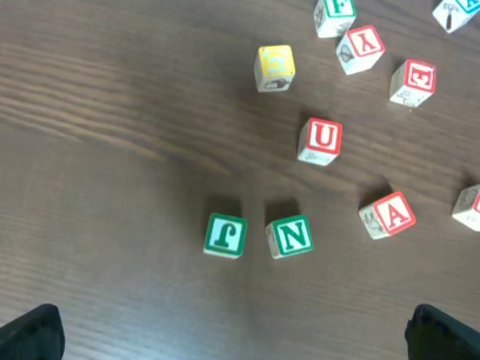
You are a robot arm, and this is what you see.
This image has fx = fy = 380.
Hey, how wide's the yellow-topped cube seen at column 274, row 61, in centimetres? 3.5 centimetres
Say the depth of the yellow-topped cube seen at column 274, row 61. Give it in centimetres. 34.6 centimetres
